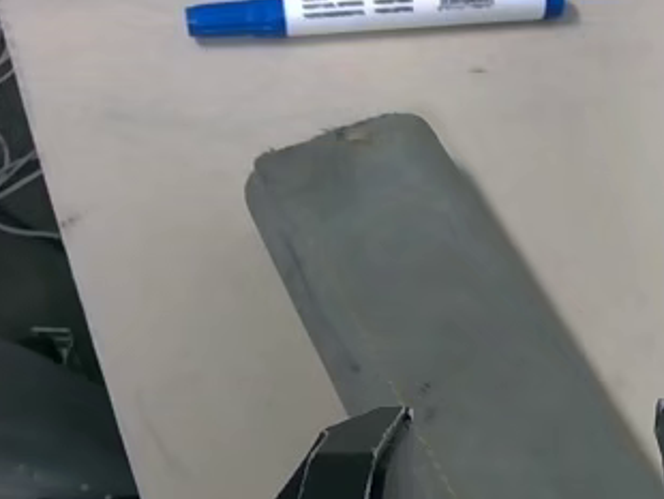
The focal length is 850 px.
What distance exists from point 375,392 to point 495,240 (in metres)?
0.06

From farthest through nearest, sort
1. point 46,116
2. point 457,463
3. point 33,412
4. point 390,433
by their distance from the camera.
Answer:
point 33,412
point 46,116
point 457,463
point 390,433

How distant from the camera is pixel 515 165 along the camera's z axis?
0.26m

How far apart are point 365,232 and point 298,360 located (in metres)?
0.04

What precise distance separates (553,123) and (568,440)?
0.11 metres

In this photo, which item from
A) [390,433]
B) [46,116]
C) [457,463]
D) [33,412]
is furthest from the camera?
[33,412]

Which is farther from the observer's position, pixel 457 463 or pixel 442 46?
pixel 442 46

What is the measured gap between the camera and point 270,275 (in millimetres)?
243

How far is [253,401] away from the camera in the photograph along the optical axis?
22.3cm

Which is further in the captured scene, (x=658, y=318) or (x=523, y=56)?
(x=523, y=56)

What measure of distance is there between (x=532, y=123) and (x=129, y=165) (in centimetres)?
12.4

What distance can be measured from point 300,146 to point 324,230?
2.7cm

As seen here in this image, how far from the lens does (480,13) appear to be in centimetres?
28.1

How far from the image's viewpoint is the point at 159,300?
24.0cm

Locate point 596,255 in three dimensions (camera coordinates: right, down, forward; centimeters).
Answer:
(7.8, 0.2, 24.3)

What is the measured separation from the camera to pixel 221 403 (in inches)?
8.81

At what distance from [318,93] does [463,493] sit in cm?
13.7

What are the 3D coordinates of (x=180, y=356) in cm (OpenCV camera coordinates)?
(-4.0, 2.9, 23.2)

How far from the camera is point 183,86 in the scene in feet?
0.92

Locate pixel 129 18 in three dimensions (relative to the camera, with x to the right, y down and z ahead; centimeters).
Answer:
(-6.5, -7.4, 29.5)

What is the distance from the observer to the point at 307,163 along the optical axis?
0.25 meters

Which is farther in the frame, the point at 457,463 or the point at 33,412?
the point at 33,412

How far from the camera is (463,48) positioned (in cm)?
28.5
